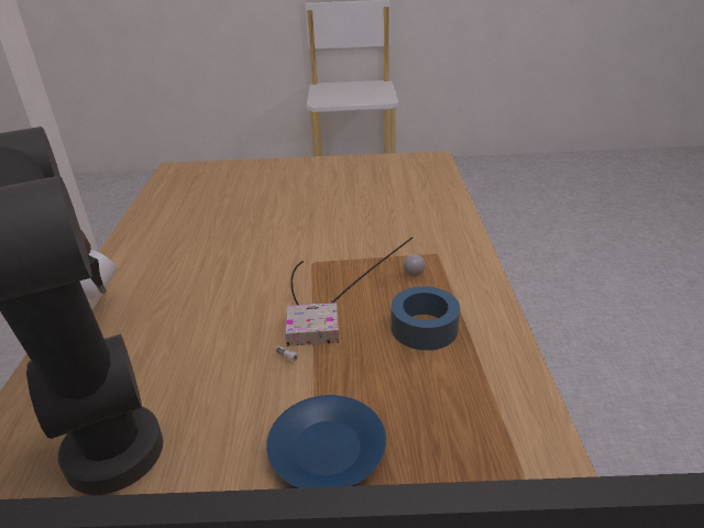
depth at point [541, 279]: 215.0 centimetres
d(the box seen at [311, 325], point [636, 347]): 133.9 centimetres
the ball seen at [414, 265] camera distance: 106.7 centimetres
